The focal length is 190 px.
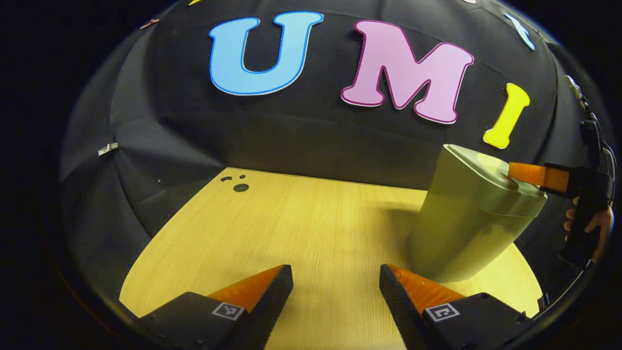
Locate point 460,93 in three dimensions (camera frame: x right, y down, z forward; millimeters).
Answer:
(421, -283, 368)

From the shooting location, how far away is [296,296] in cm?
28.2

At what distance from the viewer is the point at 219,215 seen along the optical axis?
19.03 inches

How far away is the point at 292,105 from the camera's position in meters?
0.501

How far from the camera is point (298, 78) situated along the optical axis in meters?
0.447

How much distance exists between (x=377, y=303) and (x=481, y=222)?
25.2cm

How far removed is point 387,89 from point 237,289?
21.41 inches

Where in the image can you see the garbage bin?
(467, 227)

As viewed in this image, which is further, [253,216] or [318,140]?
[318,140]

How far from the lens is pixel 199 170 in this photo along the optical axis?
681 mm

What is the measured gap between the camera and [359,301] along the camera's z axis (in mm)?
269

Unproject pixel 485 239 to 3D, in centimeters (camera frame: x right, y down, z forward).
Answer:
(27.1, 11.2, 18.1)

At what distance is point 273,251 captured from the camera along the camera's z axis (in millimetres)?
385

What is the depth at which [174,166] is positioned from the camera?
0.620m

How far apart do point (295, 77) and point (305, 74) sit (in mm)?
30

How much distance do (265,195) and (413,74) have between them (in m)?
0.600

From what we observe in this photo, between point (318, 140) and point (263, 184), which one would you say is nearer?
point (318, 140)

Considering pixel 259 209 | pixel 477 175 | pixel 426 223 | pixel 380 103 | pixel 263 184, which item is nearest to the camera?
pixel 477 175
